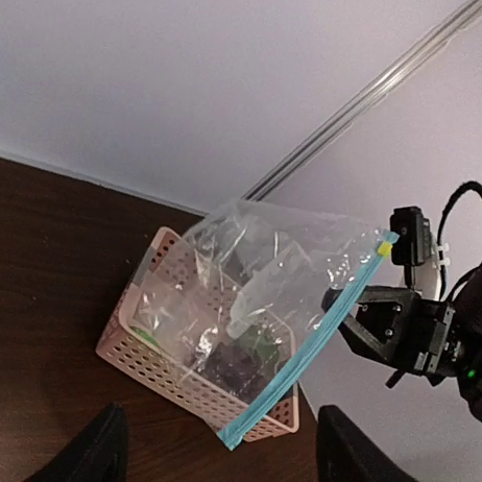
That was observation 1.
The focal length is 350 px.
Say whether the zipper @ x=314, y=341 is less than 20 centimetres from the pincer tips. yes
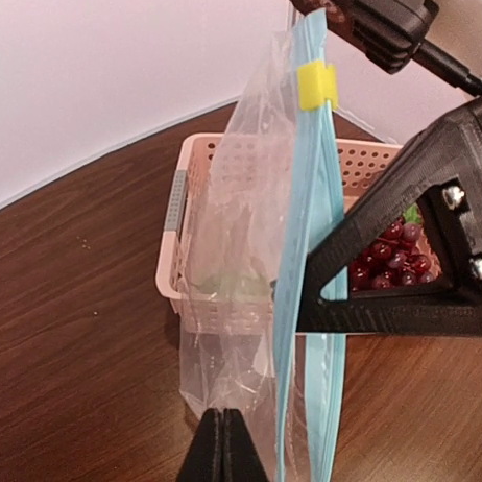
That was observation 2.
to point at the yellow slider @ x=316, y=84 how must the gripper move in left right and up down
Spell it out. right: three centimetres; up: nine centimetres
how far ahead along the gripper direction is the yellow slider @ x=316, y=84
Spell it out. four centimetres
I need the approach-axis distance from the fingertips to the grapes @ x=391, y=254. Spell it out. twenty-one centimetres
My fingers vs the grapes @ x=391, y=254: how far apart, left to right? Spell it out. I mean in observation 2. right: sixteen centimetres
